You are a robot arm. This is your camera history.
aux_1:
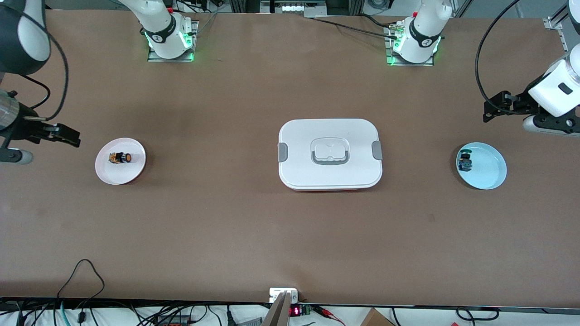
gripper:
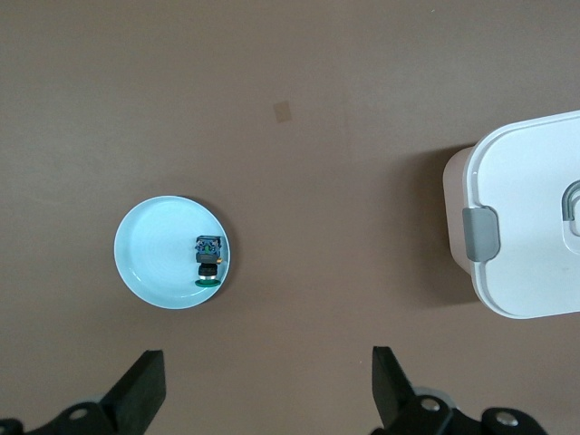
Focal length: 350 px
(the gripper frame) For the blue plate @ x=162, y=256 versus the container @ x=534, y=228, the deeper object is the blue plate.
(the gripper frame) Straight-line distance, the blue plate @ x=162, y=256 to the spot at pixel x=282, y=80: 0.338 m.
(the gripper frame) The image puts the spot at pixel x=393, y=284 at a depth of 0.573 m.
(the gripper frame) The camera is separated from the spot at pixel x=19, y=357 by 0.603 m.
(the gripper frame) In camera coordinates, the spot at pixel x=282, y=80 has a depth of 0.526 m.
